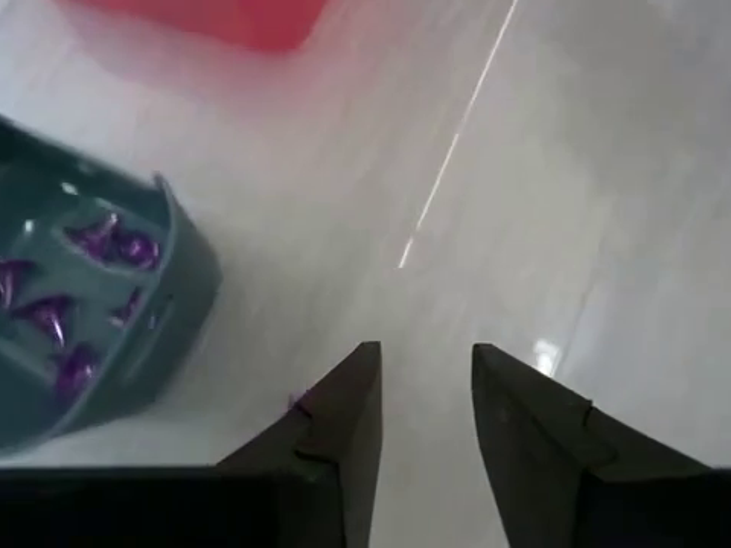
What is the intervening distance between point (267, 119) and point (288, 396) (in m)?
0.131

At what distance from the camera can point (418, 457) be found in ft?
0.627

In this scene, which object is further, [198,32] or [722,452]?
[198,32]

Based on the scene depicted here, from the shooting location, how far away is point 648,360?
0.189m

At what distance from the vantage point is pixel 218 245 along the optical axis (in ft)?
0.740

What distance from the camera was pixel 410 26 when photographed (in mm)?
244

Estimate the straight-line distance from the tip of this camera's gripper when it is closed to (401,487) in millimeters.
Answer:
102

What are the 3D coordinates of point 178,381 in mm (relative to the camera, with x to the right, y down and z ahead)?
(-79, 45, 210)

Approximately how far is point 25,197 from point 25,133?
45 millimetres

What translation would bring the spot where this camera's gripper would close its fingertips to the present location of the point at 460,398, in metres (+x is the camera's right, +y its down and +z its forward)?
(0.024, 0.029, 0.086)

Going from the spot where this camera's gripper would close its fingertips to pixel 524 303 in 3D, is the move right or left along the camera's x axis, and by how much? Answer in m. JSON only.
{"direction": "right", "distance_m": 0.052}

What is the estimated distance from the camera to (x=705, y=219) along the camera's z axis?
0.655ft

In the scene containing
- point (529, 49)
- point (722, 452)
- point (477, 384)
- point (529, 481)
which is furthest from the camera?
point (529, 49)

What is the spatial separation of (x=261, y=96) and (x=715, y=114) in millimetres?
209

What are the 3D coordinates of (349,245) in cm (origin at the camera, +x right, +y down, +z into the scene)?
(-0.7, -1.2, 21.8)

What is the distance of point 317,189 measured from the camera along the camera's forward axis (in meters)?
0.227

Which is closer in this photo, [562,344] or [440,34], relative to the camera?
[562,344]

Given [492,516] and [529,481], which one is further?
[492,516]

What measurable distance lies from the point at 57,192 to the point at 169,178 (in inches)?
2.11

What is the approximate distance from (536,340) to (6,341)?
0.225 m

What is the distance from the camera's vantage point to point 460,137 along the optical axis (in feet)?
0.736

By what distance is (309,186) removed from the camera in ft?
0.746

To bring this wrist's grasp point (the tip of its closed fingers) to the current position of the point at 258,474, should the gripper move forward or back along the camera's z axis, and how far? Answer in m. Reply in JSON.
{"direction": "back", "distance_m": 0.074}

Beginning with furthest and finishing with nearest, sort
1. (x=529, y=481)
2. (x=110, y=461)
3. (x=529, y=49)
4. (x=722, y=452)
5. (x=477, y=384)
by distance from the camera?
(x=529, y=49), (x=110, y=461), (x=722, y=452), (x=477, y=384), (x=529, y=481)

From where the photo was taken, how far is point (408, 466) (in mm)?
191

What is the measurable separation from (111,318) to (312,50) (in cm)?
15.8

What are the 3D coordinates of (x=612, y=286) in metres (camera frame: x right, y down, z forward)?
(0.102, 0.005, 0.198)
